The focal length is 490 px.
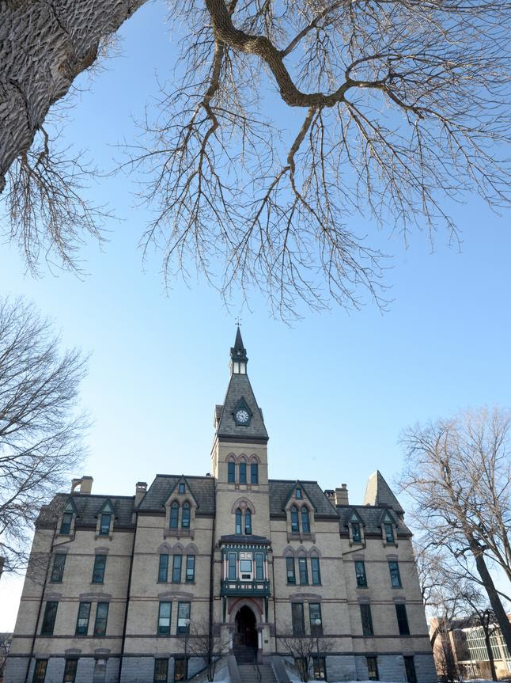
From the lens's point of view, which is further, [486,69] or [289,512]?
[289,512]

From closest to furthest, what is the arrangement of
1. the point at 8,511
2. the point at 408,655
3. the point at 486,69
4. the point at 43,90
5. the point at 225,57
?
the point at 43,90 → the point at 486,69 → the point at 225,57 → the point at 8,511 → the point at 408,655

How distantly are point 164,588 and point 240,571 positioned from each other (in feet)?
16.9

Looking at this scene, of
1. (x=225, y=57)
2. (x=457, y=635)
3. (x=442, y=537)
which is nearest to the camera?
(x=225, y=57)

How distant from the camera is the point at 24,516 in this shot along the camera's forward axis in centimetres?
1521

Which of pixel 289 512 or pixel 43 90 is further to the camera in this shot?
pixel 289 512

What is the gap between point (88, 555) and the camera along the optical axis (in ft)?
109

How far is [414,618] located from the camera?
35.3 meters

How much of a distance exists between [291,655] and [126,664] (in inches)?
400

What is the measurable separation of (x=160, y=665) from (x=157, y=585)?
175 inches

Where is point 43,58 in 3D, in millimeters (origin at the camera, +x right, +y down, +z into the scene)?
(-1272, -1693, 2894)

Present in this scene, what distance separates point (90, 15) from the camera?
3287 mm

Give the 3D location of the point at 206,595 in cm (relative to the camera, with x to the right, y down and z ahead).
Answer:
(-327, 1666, 3250)

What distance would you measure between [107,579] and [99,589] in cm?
75

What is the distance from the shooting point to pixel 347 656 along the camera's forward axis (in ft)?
106

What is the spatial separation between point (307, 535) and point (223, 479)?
7.19 m

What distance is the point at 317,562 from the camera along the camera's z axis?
35.0 m

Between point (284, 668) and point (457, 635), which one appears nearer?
point (284, 668)

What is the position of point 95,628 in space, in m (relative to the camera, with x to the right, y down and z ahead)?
(-10.24, 18.32, 31.41)

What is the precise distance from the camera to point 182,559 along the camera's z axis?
3339 centimetres

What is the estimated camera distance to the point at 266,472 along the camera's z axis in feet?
120

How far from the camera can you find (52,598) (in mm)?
31537

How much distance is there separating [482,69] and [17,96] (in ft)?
16.2
